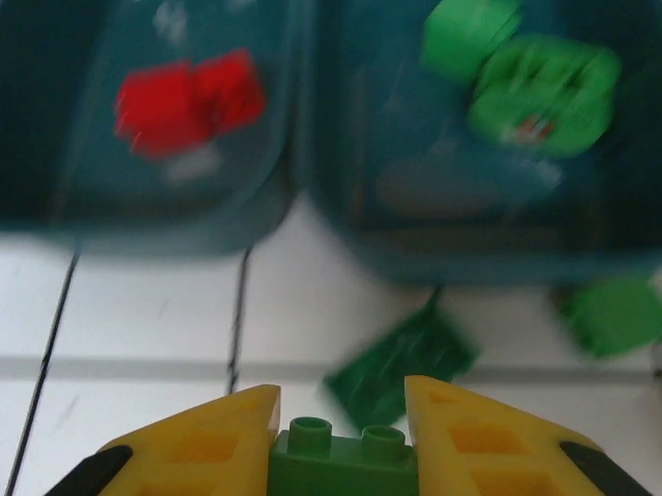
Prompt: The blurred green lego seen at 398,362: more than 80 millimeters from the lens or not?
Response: yes

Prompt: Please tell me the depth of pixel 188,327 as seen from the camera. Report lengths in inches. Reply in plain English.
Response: In this image, the depth of pixel 188,327 is roughly 8.3 inches.

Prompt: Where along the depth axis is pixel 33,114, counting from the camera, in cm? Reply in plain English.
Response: Relative to the camera, pixel 33,114 sits at a depth of 22.9 centimeters.

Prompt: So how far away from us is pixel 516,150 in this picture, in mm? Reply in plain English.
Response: Along the camera's viewing axis, pixel 516,150 is 229 millimeters out.

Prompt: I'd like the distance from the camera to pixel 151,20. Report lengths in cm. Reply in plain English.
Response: The camera sees pixel 151,20 at a depth of 29.0 centimeters.

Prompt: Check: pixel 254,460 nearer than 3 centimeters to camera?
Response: no

